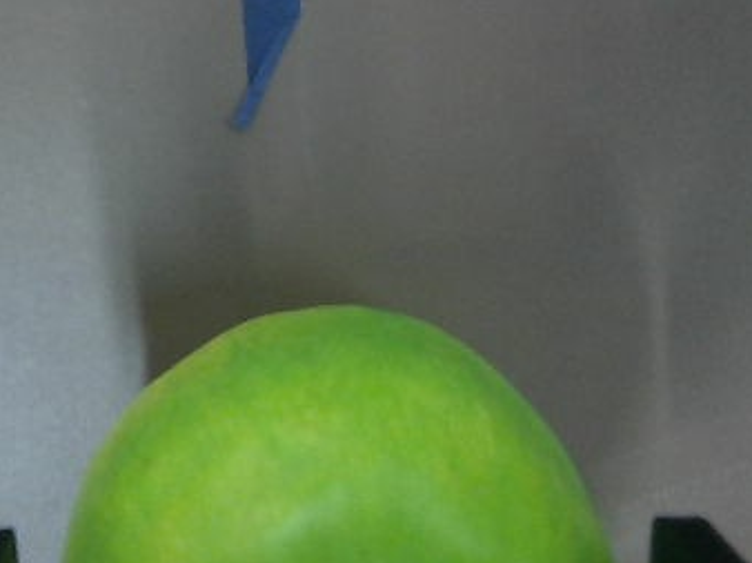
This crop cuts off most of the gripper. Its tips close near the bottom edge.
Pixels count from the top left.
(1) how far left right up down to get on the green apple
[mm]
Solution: Left: 2 millimeters, up: 16 millimeters.
